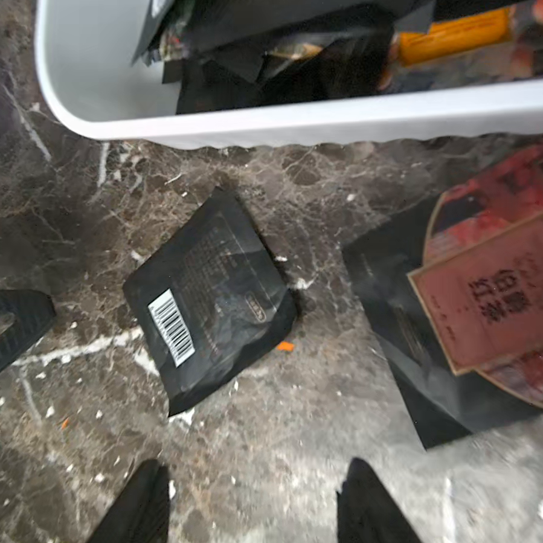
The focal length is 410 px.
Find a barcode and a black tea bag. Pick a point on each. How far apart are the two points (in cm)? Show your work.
Barcode: pixel (162, 308), depth ≈ 22.2 cm
Black tea bag: pixel (206, 296), depth ≈ 20.6 cm
Offset in the image plane ≈ 2.7 cm
Depth offset = 22.2 - 20.6 = 1.6 cm
Straight-line distance = sqrt(offset in the image plane^2 + depth offset^2) = sqrt(2.7^2 + 1.6^2) = 3.1 cm
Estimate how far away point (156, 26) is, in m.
0.185
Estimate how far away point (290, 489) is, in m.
0.183
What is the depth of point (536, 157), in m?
0.145
